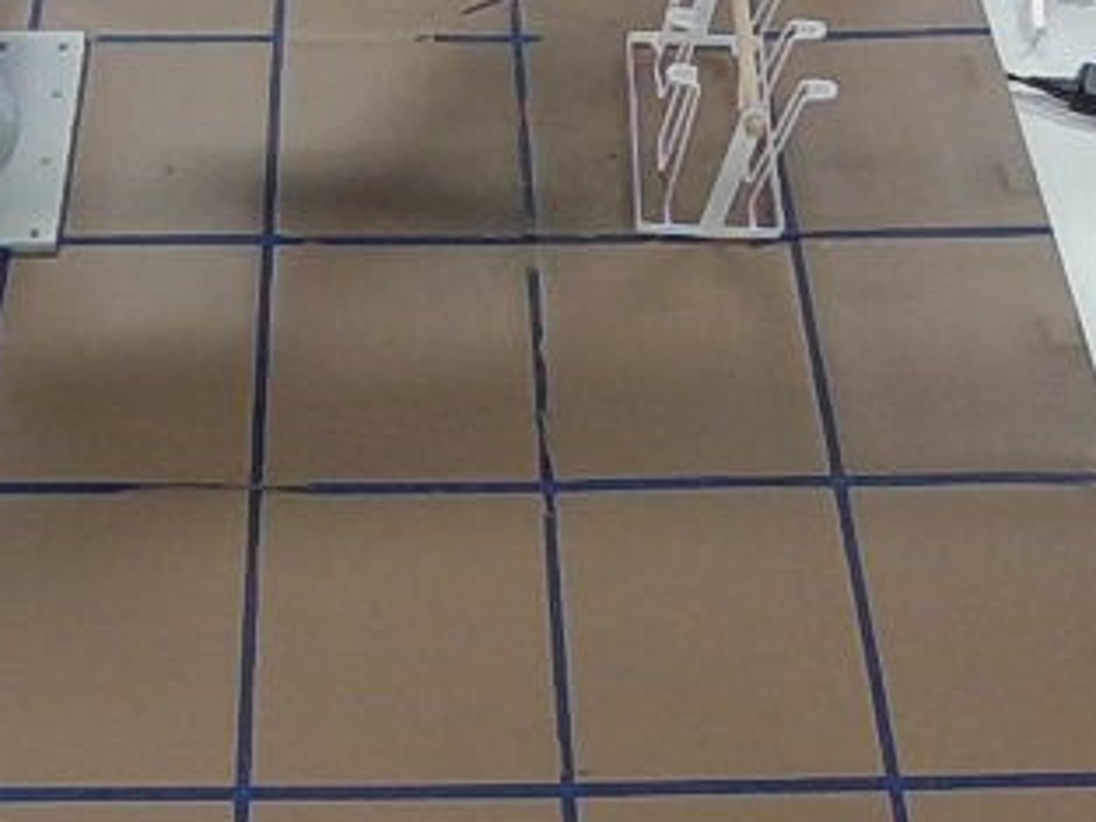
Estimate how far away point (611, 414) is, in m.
1.093
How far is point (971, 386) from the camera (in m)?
1.097
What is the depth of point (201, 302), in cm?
114.9
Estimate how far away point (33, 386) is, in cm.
111.4
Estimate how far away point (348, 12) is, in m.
1.313
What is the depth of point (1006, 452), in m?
1.066
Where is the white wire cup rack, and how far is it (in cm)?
(709, 127), 122.8 cm
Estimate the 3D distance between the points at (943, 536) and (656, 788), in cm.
31.3
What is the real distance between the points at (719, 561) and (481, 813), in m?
0.271
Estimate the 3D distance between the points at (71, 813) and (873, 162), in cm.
89.5
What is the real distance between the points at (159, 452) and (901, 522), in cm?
60.9
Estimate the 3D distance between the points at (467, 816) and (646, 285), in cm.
47.7
